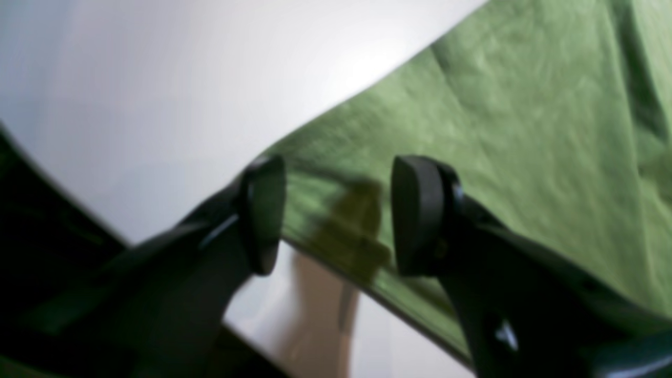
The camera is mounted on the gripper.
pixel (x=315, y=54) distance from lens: 13 cm.
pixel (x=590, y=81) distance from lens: 18 cm.
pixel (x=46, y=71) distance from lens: 9 cm.
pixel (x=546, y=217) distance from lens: 17 cm.
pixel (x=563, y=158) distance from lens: 18 cm.
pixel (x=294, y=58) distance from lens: 12 cm.
